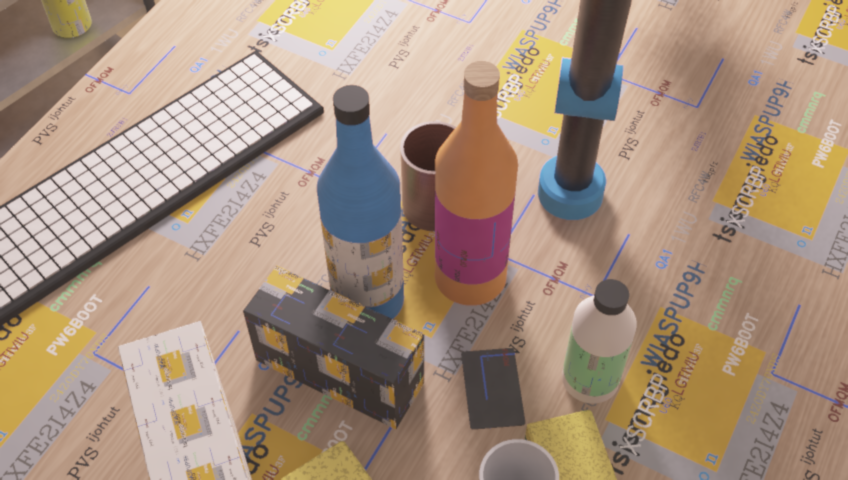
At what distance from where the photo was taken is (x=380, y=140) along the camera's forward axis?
1245mm

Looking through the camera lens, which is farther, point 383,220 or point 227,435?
point 383,220

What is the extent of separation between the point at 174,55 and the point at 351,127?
52.7cm

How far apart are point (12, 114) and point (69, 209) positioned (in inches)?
41.53

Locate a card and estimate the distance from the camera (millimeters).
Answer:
(492, 388), 1056 millimeters

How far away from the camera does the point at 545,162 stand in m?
1.23

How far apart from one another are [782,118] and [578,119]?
1.097 ft

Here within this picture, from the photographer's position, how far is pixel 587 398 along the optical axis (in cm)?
104.0

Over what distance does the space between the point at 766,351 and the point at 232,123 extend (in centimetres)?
63.8

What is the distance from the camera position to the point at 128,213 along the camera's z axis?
1.16 m

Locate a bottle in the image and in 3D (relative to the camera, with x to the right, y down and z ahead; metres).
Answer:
[361,211], at (-0.055, -0.025, 0.942)

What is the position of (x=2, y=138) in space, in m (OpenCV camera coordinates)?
(-0.815, -0.196, 2.073)

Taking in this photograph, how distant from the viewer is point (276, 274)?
40.21 inches

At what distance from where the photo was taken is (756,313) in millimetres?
1106

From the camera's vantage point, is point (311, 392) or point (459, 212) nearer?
point (459, 212)

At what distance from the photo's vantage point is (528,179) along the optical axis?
1.21 m

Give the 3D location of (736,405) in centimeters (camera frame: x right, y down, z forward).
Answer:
(30.5, 16.1, 104.5)

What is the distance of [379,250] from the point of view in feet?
3.26

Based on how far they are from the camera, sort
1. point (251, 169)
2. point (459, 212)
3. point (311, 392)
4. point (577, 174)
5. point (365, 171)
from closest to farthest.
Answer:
1. point (365, 171)
2. point (459, 212)
3. point (311, 392)
4. point (577, 174)
5. point (251, 169)
